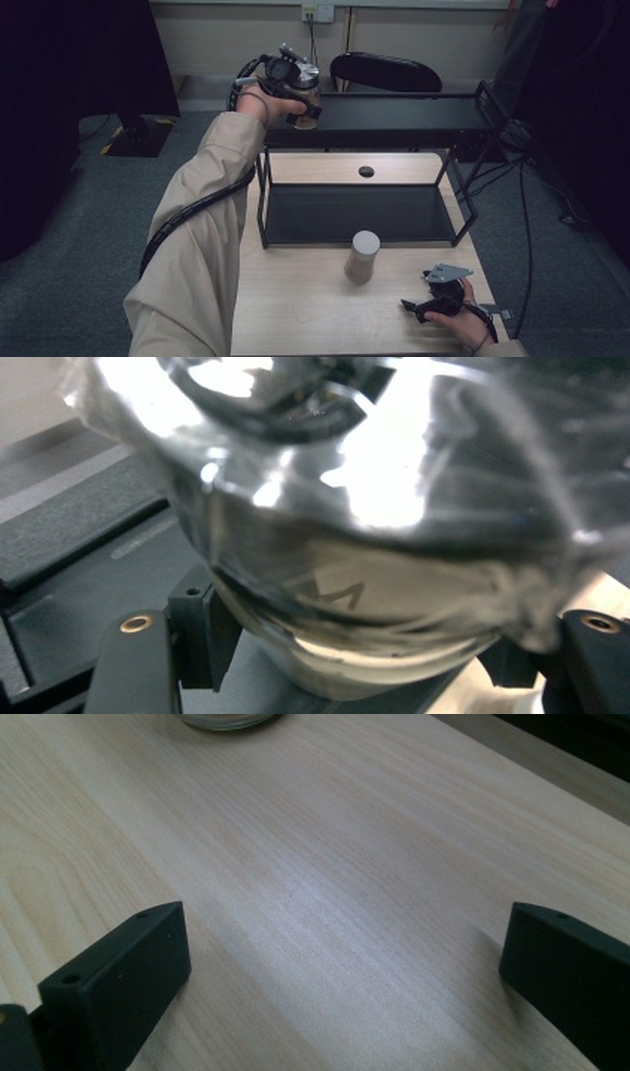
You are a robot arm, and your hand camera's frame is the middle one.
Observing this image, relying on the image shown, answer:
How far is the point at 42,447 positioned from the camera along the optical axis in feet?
5.016

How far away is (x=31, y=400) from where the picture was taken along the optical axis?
1369 millimetres

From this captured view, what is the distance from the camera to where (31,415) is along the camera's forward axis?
140.0 centimetres

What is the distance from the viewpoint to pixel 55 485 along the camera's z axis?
1.384m

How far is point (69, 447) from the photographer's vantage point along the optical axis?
152.9 centimetres

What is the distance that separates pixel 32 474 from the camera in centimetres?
142.7

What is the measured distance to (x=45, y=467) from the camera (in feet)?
4.750
